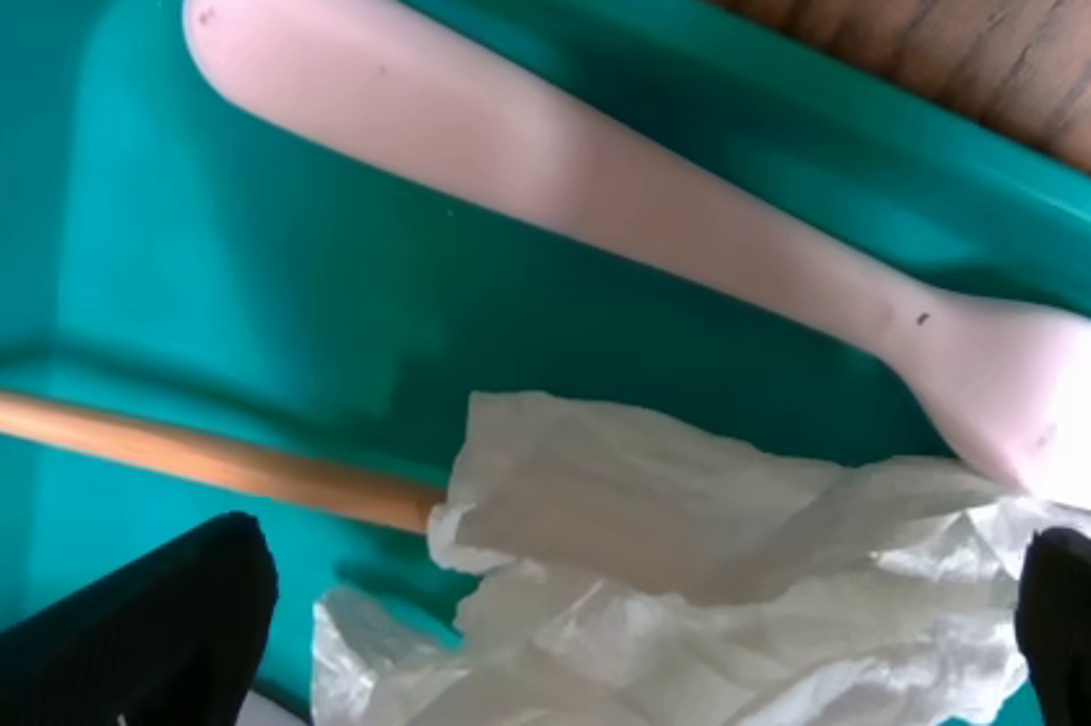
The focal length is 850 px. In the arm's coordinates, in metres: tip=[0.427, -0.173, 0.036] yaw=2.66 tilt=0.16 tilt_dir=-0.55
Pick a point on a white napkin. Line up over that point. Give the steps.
White napkin: pixel (740, 586)
Spot straight below the gripper: (672, 424)
Offset right in the picture ≈ 0.011 m
Offset up in the picture ≈ -0.013 m
Picture right, in the arm's axes = (cos(yaw), sin(yaw)) = (cos(2.66), sin(2.66)) = (-0.886, 0.463)
Picture up, in the arm's axes = (-sin(yaw), cos(yaw)) = (-0.463, -0.886)
Move = offset right × picture right + offset up × picture up = 0.011 × (-0.886, 0.463) + (-0.013) × (-0.463, -0.886) = (-0.004, 0.017) m
Goal = tip + move = (0.427, -0.173) + (-0.004, 0.017) = (0.423, -0.156) m
Distance to move = √((-0.004)² + 0.017²) = 0.017 m
Lined up before the move (within 0.02 m)? 0.017 < 0.02, so yes
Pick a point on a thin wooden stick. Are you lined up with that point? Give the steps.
Thin wooden stick: pixel (381, 500)
Spot straight below the gripper: (672, 424)
Offset right in the picture ≈ -0.043 m
Offset up in the picture ≈ -0.017 m
Picture right, in the arm's axes = (cos(yaw), sin(yaw)) = (cos(2.66), sin(2.66)) = (-0.886, 0.463)
Picture up, in the arm's axes = (-sin(yaw), cos(yaw)) = (-0.463, -0.886)
Move = offset right × picture right + offset up × picture up = -0.043 × (-0.886, 0.463) + (-0.017) × (-0.463, -0.886) = (0.046, -0.005) m
Goal = tip + move = (0.427, -0.173) + (0.046, -0.005) = (0.473, -0.178) m
Distance to move = √(0.046² + (-0.005)²) = 0.046 m
Lined up (within 0.02 m)? 0.046 ≥ 0.02, so no
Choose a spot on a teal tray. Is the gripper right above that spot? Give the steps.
Teal tray: pixel (162, 266)
Spot straight below the gripper: (672, 424)
Offset right in the picture ≈ -0.081 m
Offset up in the picture ≈ 0.013 m
Picture right, in the arm's axes = (cos(yaw), sin(yaw)) = (cos(2.66), sin(2.66)) = (-0.886, 0.463)
Picture up, in the arm's axes = (-sin(yaw), cos(yaw)) = (-0.463, -0.886)
Move = offset right × picture right + offset up × picture up = -0.081 × (-0.886, 0.463) + 0.013 × (-0.463, -0.886) = (0.066, -0.049) m
Goal = tip + move = (0.427, -0.173) + (0.066, -0.049) = (0.493, -0.222) m
Distance to move = √(0.066² + (-0.049)²) = 0.082 m
Lined up (within 0.02 m)? 0.082 ≥ 0.02, so no
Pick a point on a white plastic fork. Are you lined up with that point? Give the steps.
White plastic fork: pixel (1058, 404)
Spot straight below the gripper: (672, 424)
Offset right in the picture ≈ 0.049 m
Offset up in the picture ≈ 0.009 m
Picture right, in the arm's axes = (cos(yaw), sin(yaw)) = (cos(2.66), sin(2.66)) = (-0.886, 0.463)
Picture up, in the arm's axes = (-sin(yaw), cos(yaw)) = (-0.463, -0.886)
Move = offset right × picture right + offset up × picture up = 0.049 × (-0.886, 0.463) + 0.009 × (-0.463, -0.886) = (-0.048, 0.015) m
Goal = tip + move = (0.427, -0.173) + (-0.048, 0.015) = (0.379, -0.158) m
Distance to move = √((-0.048)² + 0.015²) = 0.050 m
Lined up (within 0.02 m)? 0.050 ≥ 0.02, so no
